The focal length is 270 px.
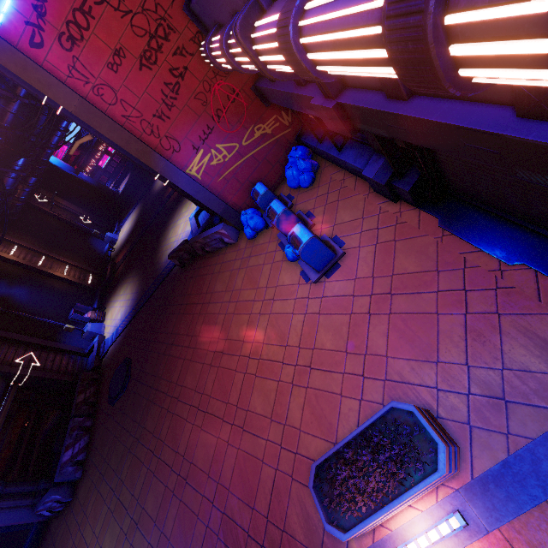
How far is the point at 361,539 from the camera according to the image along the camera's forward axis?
14.7 ft

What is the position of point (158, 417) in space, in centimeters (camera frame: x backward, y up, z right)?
(-983, -514, -413)

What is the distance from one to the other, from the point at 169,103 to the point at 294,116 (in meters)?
4.12

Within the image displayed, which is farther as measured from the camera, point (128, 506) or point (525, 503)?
point (128, 506)

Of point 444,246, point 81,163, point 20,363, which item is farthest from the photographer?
point 81,163

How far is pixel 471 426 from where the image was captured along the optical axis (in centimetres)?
415

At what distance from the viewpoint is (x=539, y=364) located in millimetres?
3938

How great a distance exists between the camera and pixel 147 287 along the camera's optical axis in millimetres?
16188

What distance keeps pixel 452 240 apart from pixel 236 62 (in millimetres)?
5512

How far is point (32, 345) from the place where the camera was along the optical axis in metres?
15.8

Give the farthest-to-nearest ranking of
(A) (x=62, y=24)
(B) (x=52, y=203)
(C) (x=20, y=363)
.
(B) (x=52, y=203) > (C) (x=20, y=363) > (A) (x=62, y=24)

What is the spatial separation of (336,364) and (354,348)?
564mm

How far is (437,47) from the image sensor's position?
5.11 feet

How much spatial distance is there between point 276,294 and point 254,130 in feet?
18.6

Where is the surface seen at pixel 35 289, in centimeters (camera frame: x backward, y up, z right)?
(-1881, -109, -1637)

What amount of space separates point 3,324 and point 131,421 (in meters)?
11.3

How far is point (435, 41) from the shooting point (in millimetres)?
1534

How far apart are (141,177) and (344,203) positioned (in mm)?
33155

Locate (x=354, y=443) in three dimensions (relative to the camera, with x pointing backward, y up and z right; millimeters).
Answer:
(-4441, -2755, 1312)

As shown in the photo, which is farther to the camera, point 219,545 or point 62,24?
point 62,24

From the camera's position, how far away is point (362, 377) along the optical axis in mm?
5555

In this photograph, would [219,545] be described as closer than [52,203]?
Yes

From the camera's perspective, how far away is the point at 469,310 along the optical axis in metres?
4.79
